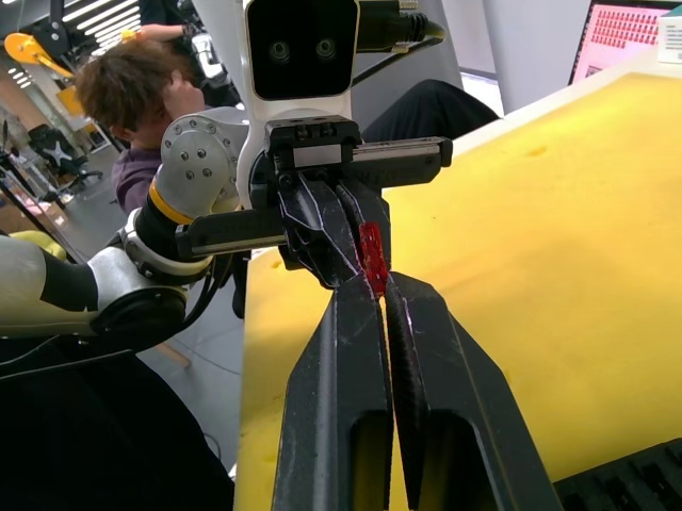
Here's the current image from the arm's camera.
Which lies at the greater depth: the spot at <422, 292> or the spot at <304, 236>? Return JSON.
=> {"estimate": "spot at <304, 236>"}
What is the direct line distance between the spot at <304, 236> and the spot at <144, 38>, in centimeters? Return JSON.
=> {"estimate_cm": 93.9}
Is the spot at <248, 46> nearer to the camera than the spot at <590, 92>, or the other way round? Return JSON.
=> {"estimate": "spot at <248, 46>"}
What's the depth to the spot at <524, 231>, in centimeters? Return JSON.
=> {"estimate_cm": 35.3}
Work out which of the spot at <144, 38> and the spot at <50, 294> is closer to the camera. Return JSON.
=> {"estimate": "spot at <50, 294>"}
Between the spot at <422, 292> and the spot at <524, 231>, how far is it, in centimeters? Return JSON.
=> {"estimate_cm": 30.5}
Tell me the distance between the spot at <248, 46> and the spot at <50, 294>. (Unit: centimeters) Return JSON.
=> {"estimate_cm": 22.1}
